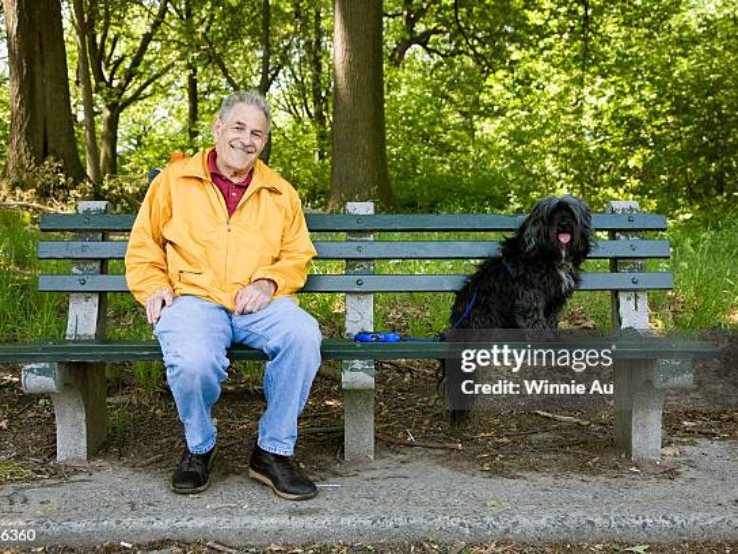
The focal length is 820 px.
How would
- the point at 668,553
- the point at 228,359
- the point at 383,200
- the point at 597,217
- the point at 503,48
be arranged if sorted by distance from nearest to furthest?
1. the point at 668,553
2. the point at 228,359
3. the point at 597,217
4. the point at 383,200
5. the point at 503,48

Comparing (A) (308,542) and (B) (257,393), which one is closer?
(A) (308,542)

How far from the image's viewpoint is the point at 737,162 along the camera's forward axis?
13.4 meters

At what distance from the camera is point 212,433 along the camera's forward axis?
11.0 feet

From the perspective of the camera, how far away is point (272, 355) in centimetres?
333

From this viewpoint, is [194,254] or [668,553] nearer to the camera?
[668,553]

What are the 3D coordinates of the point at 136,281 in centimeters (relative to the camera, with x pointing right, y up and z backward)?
(-99, -2, -347)

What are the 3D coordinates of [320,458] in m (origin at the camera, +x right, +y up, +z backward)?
(-0.22, -0.82, -3.71)

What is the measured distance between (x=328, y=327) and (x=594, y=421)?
1.82 m

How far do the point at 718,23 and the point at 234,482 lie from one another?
12.5m

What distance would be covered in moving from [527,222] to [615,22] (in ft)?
32.4

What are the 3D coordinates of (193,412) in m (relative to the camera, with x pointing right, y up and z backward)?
(-0.69, -0.53, -3.23)

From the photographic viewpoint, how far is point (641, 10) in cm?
1367

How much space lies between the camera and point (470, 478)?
3417mm

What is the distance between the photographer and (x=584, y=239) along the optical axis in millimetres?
3750

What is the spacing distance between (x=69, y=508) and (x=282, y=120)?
22.1 metres

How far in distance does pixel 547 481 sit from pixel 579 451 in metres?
0.48

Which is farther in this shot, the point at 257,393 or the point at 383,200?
the point at 383,200

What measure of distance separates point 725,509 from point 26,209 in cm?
697

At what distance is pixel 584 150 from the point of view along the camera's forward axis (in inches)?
412

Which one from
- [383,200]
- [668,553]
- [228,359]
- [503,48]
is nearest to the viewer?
[668,553]

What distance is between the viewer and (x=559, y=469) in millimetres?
3555

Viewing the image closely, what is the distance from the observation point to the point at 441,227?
4.08 meters
